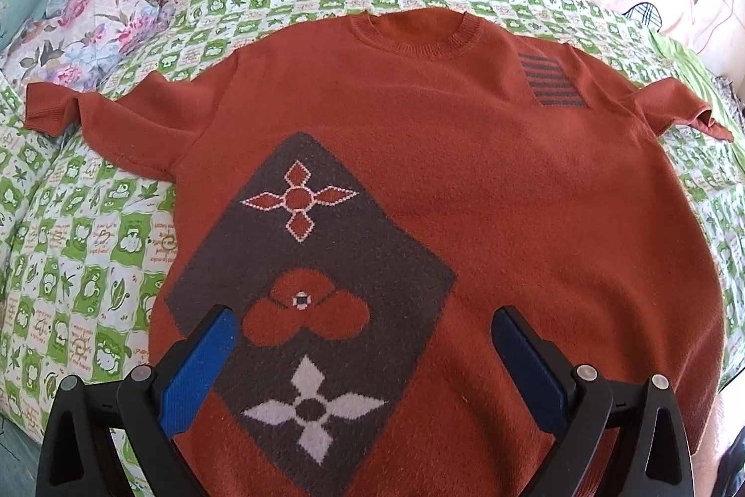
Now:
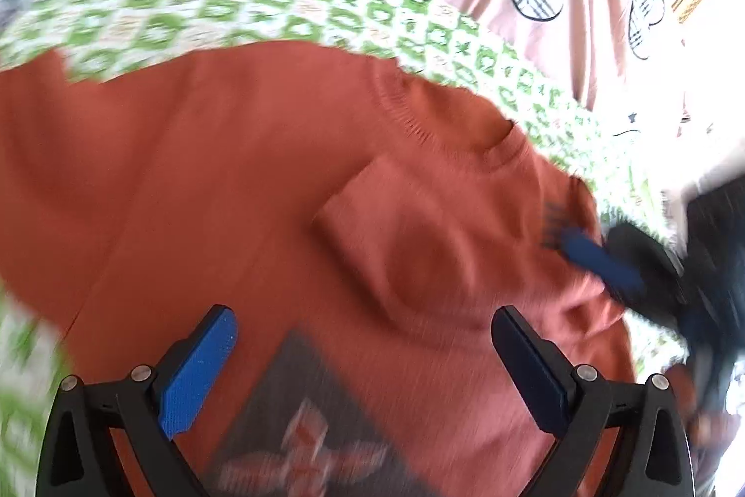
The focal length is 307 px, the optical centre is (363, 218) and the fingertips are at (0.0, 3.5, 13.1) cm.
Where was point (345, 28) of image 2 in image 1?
[333, 8]
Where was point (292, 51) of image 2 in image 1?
[294, 30]
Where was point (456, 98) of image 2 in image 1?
[415, 14]
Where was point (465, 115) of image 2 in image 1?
[426, 22]
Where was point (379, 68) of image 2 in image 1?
[355, 19]
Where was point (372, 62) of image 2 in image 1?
[348, 18]
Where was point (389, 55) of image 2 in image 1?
[363, 10]
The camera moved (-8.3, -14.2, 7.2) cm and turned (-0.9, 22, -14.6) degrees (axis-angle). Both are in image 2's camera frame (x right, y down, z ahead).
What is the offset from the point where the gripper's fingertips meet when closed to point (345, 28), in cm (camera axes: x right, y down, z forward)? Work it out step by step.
In image 1: (333, 8)
Lens distortion: too large to triangulate
Depth by eye ≈ 26.6 cm
Right of the camera ≈ -1.8 cm
Down from the camera ≈ -19.1 cm
Offset = (right, down, depth) - fingertips = (-1.8, -19.1, 26.6) - (0.0, 3.5, 13.1) = (-1.8, -22.6, 13.5) cm
Between the fingers? no
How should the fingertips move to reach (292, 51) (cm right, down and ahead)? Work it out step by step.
In image 1: (294, 30)
Lens distortion: too large to triangulate
Depth by eye ≈ 20.9 cm
Right of the camera ≈ -5.6 cm
Down from the camera ≈ -12.9 cm
Offset = (right, down, depth) - fingertips = (-5.6, -12.9, 20.9) - (0.0, 3.5, 13.1) = (-5.6, -16.4, 7.8) cm
Between the fingers? no
